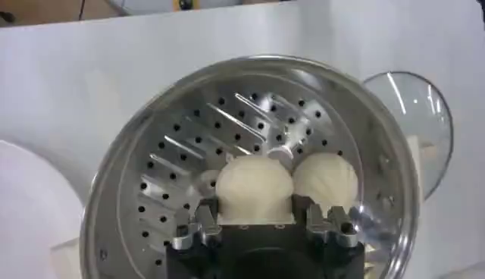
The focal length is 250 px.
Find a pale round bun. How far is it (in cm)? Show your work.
Location: (326, 181)
Edges: (301, 162), (353, 202)
Apparent size = sqrt((353 - 301)^2 + (202 - 162)^2) = 66 px
Real size: about 6.5 cm
Distance = focal length * real size / apparent size = 250 * 6.5 / 66 = 24.6 cm
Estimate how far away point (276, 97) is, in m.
0.27
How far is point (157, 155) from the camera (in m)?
0.25
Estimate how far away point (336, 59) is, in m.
0.44
